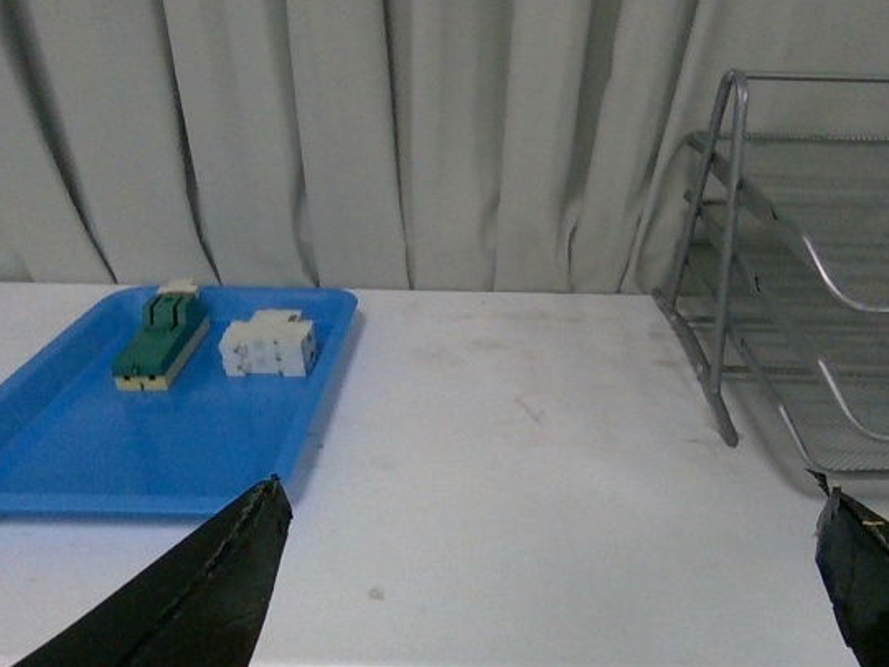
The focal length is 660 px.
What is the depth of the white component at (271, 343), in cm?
56.9
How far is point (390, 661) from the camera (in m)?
0.361
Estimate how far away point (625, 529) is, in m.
0.451
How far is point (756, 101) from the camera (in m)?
0.620
